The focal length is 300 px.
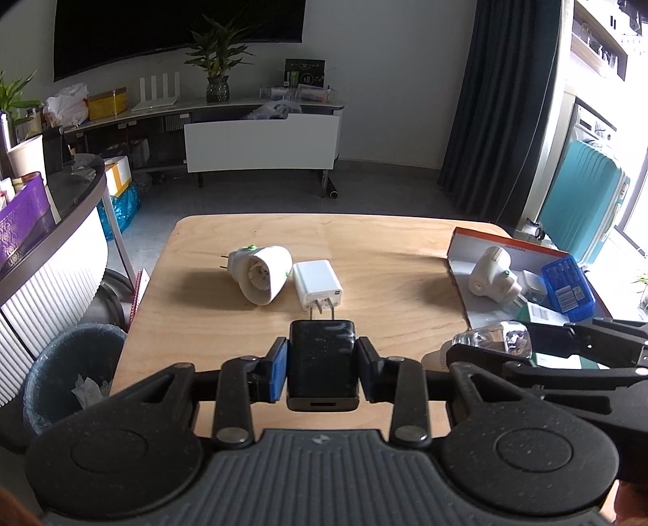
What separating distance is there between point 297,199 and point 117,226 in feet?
2.74

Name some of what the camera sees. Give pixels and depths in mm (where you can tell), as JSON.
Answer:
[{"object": "wooden table", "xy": [385, 259], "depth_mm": 389}, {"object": "black charger", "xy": [323, 362], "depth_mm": 137}, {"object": "teal suitcase", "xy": [579, 202], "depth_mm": 1014}, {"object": "white plug-in vaporizer", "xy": [263, 275], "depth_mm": 284}, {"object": "bin", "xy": [69, 364]}, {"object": "white charger", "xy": [318, 283], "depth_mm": 300}]

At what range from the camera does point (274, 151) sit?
1.08 meters

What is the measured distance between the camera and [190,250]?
0.37 m

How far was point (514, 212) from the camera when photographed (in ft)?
3.86

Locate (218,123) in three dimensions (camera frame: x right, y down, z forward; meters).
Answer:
(-0.387, -0.564, 0.958)

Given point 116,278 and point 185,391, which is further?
point 116,278

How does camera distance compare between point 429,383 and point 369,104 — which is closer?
point 429,383

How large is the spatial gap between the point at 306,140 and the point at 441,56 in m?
0.95

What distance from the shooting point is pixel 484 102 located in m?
1.11

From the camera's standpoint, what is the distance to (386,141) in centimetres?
154.4

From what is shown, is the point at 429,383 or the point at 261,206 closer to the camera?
the point at 429,383

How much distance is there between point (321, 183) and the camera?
1464 millimetres

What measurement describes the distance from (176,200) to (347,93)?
3.245ft

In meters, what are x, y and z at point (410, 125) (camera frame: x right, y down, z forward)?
(0.472, -0.838, 1.479)

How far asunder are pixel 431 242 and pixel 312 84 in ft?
3.95

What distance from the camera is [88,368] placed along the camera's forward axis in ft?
1.31

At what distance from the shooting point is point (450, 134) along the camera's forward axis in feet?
4.76
